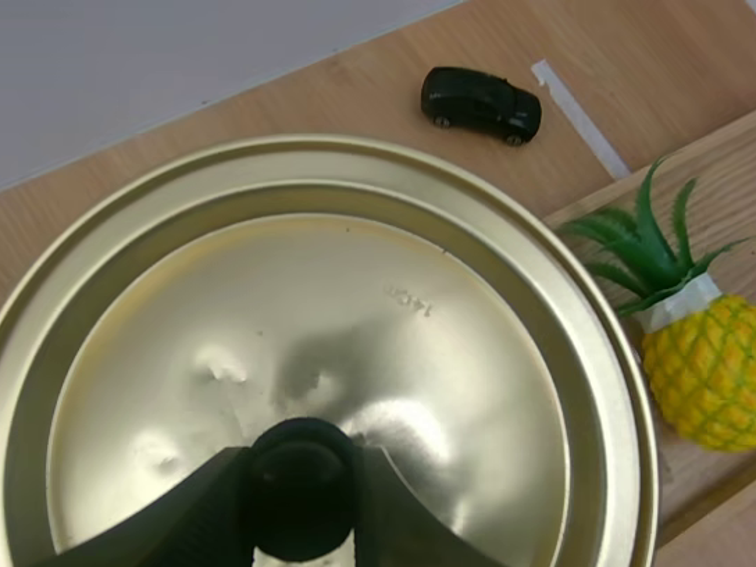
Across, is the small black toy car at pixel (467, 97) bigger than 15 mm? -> Yes
